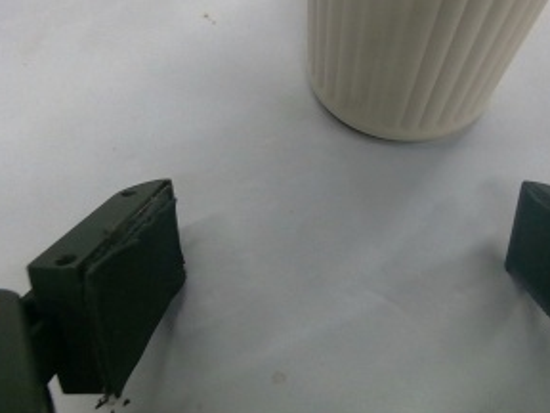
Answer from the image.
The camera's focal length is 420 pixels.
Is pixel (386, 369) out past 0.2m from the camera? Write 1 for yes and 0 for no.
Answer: 0
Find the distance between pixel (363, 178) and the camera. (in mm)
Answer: About 111mm.
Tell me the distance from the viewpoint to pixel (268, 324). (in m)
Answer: About 0.097m.
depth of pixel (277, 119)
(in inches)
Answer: About 4.8in.
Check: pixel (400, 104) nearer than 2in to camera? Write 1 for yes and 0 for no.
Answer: 0
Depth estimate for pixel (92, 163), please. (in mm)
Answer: About 119mm.
